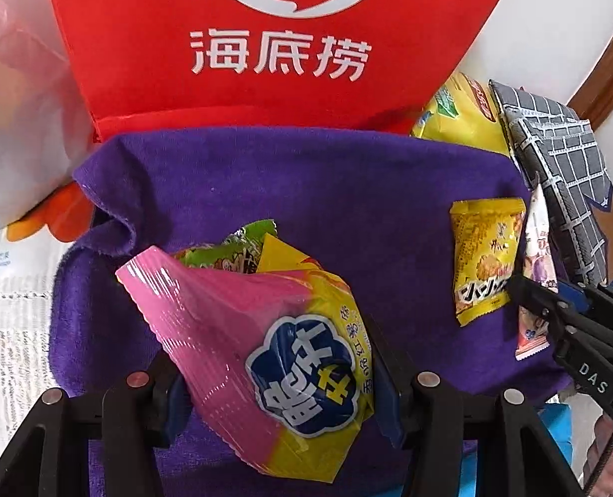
What's the camera depth reading for the green packet @ (233, 247) (inches)? No need to be exact. Reply in plain English. The estimated depth of the green packet @ (233, 247) from the camera is 5 inches.
What's the camera depth reading for the red paper bag @ (278, 11) (inches)? No need to be exact. Reply in plain English. The estimated depth of the red paper bag @ (278, 11) from the camera is 4 inches.
What's the camera depth reading for the purple towel @ (313, 199) (inches)? No need to be exact. Reply in plain English. The estimated depth of the purple towel @ (313, 199) from the camera is 8 inches.
What's the camera depth reading for the small yellow packet @ (482, 259) (inches)? No need to be exact. Reply in plain English. The estimated depth of the small yellow packet @ (482, 259) from the camera is 7 inches.
What's the camera depth reading for the pink-and-yellow snack bag @ (267, 359) (inches)? No need to be exact. Reply in plain English. The estimated depth of the pink-and-yellow snack bag @ (267, 359) from the camera is 3 inches.
What's the camera depth reading for the surface at (107, 85) (inches)? No need to be exact. Reply in plain English. The estimated depth of the surface at (107, 85) from the camera is 5 inches.
Work out how far the surface at (29, 254) is from the camera's viewpoint. Use inches. No need to be exact. Reply in plain English. Seen from the camera, the surface at (29, 254) lies at a depth of 6 inches.
In three-dimensional space, how far apart are the pink-and-yellow snack bag @ (267, 359) and the small yellow packet @ (482, 259) (inches)? No need to be exact. Reply in plain English. In the real scene, the pink-and-yellow snack bag @ (267, 359) and the small yellow packet @ (482, 259) are separated by 6 inches, point to point.
